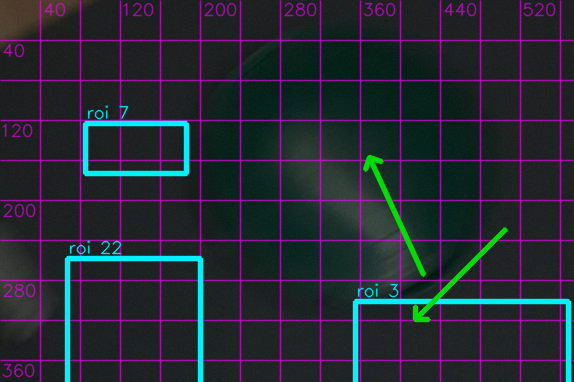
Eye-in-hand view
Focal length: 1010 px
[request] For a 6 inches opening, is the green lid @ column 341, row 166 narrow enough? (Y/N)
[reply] Y.
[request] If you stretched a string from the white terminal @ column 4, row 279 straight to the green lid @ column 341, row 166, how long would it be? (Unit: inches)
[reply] Roughly 4.2 inches.
